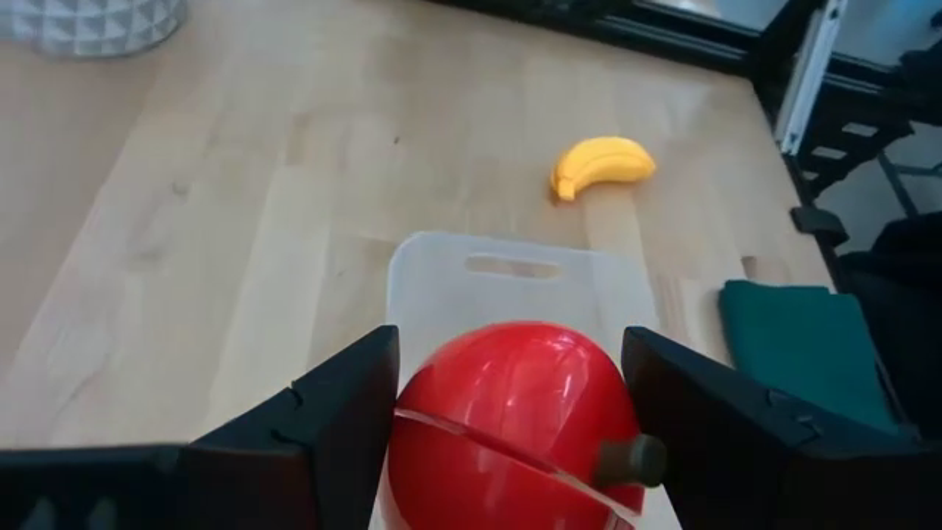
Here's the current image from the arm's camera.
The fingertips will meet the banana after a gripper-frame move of 94 mm to the right, 12 mm up and 282 mm forward.
